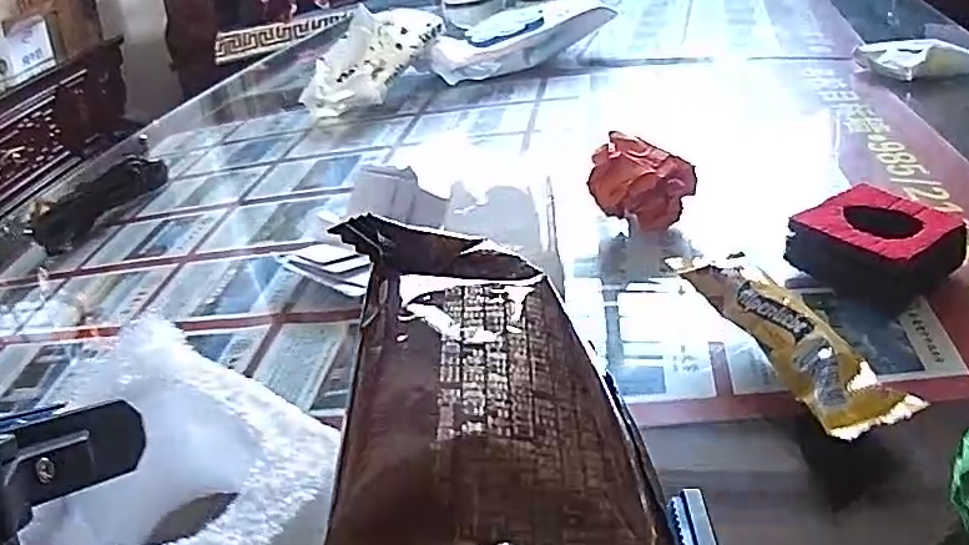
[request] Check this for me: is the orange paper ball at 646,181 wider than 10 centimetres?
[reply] nope
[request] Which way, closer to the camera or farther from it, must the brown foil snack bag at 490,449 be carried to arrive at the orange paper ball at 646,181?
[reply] farther
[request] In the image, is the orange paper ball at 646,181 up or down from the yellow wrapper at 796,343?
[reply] up
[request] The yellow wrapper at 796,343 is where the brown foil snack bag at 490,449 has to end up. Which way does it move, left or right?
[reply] right
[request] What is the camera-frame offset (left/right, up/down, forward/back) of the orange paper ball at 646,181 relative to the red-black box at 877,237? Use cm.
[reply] 9.8 centimetres to the left, then 3.4 centimetres up, then 6.1 centimetres forward
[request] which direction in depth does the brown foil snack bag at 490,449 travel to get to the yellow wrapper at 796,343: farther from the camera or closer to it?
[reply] farther
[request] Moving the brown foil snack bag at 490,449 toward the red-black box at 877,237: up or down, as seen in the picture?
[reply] up
